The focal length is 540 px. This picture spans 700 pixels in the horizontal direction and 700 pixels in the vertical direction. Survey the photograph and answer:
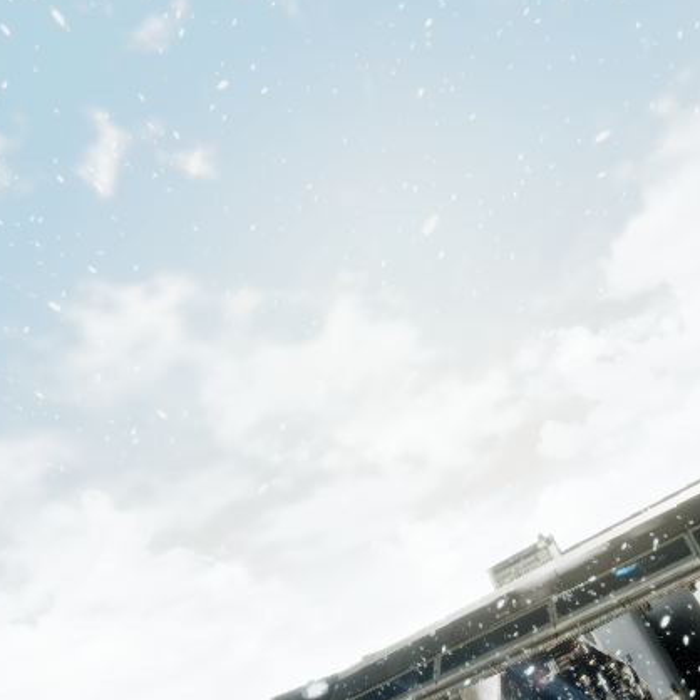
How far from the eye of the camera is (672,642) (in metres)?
9.77

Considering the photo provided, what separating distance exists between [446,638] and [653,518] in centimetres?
686

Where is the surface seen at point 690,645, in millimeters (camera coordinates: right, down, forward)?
(6862, 5967, 9565)

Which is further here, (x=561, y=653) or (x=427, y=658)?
(x=561, y=653)

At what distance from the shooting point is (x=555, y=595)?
1305 centimetres

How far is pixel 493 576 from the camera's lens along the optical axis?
17720mm

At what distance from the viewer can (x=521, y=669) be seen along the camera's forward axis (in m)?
20.0

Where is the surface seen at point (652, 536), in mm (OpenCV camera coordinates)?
(7629, 4736, 12308)

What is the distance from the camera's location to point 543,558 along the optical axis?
16.9 meters

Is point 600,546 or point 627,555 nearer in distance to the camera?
point 627,555

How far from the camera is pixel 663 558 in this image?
1766 centimetres

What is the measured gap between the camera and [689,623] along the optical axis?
968cm

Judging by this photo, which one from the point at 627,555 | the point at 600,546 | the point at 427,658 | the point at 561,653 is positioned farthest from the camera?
the point at 561,653

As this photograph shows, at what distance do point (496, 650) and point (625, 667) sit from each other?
3.37m

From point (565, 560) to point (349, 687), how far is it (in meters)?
8.14

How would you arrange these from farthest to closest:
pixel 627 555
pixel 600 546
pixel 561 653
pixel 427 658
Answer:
pixel 561 653 > pixel 427 658 > pixel 600 546 > pixel 627 555

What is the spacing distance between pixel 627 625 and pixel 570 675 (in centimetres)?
1012

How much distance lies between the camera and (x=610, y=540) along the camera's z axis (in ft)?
43.8

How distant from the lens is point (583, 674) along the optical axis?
52.8ft

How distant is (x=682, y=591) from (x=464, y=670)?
567cm

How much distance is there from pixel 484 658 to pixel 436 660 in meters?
1.70

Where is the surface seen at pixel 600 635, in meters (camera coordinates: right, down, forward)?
(5.13, 5.85, 9.93)
